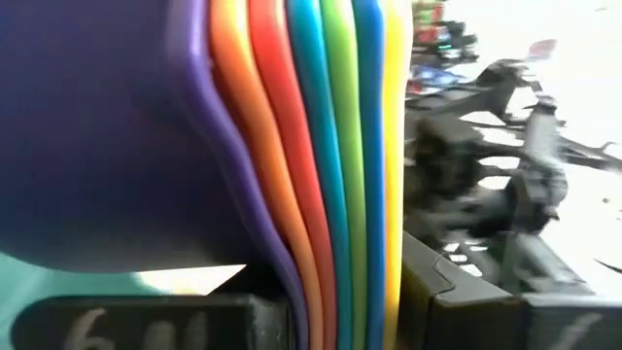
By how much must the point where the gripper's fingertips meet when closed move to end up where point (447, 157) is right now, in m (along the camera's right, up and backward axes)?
(0.089, 0.034, -0.121)

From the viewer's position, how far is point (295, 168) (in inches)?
2.64

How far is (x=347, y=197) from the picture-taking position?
0.071 metres

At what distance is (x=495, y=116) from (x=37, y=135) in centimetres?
53.6

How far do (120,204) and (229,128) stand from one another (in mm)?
40

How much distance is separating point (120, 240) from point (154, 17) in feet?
0.188

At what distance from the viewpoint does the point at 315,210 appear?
7.0 centimetres

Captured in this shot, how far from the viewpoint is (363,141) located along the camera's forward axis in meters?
0.067

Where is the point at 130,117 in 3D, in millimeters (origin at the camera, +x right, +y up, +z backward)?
(-39, 13, -68)

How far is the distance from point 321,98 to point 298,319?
48mm

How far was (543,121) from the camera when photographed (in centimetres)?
39.3

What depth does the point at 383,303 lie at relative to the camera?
7.5cm

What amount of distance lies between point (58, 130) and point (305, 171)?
5.6 centimetres

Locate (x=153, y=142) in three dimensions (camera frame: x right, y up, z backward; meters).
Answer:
(-0.036, 0.008, -0.070)

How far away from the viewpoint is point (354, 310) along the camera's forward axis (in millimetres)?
74

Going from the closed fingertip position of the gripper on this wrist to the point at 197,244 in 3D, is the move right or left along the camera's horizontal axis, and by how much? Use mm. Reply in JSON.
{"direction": "left", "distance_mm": 41}

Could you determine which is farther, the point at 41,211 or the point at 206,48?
the point at 41,211

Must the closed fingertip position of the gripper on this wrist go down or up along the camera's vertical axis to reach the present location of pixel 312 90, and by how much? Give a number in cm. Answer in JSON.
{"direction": "up", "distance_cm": 3.6}

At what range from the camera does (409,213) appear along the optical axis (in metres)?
0.240

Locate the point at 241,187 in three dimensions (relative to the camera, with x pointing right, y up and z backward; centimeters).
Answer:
(-1.5, -0.2, -6.5)

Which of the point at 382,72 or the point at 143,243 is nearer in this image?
the point at 382,72

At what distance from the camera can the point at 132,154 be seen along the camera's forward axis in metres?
0.071

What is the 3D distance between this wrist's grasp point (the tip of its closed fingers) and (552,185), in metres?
0.278

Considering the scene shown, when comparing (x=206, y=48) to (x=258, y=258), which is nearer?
(x=206, y=48)
